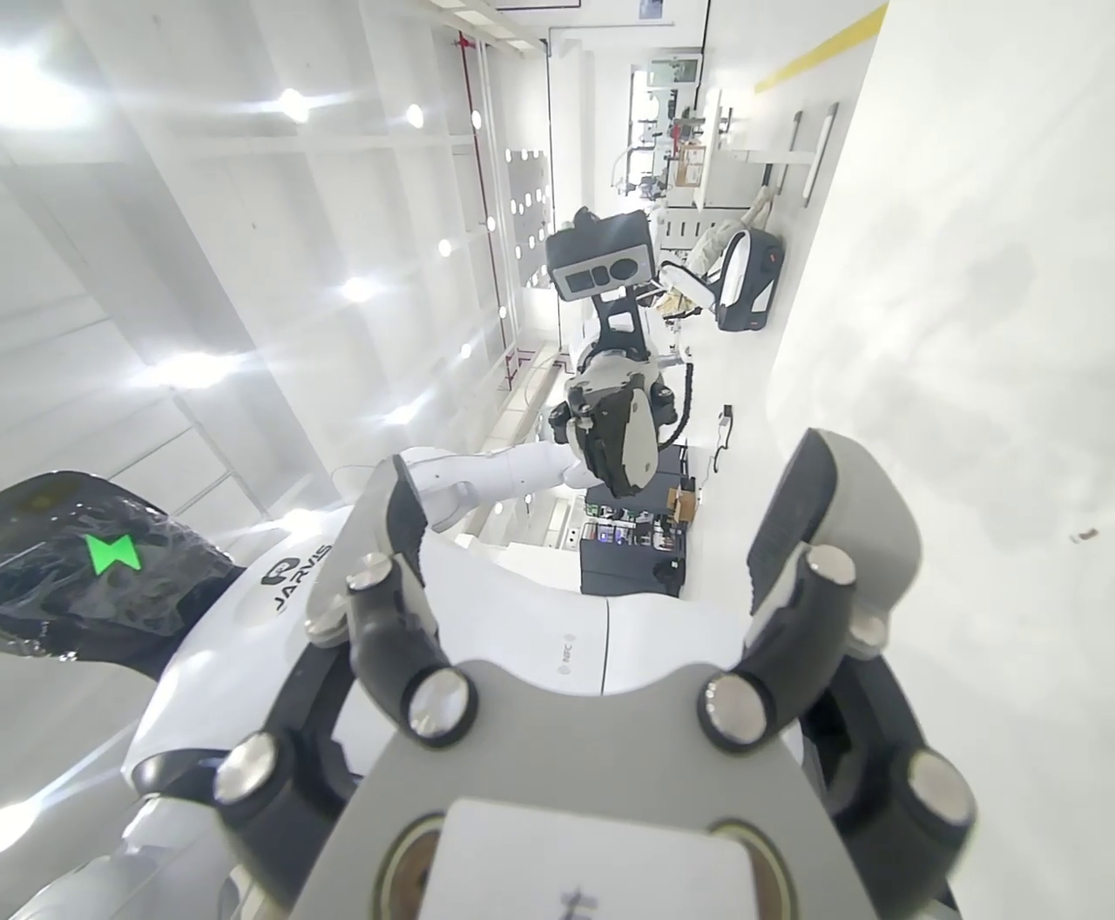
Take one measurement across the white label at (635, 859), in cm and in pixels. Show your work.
Actual size ≈ 3.7 cm
Opposite edges: (435, 859), (748, 859)
Size in pixels = 748 - 435 = 313 px
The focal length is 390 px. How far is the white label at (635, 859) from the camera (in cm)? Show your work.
Depth = focal length · actual size / size in pixels = 390 · 3.7 / 313 = 4.6 cm
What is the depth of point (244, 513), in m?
4.128
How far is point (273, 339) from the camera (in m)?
3.935
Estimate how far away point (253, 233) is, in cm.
369.6
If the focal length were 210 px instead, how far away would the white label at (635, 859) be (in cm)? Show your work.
Depth = focal length · actual size / size in pixels = 210 · 3.7 / 313 = 2.5 cm
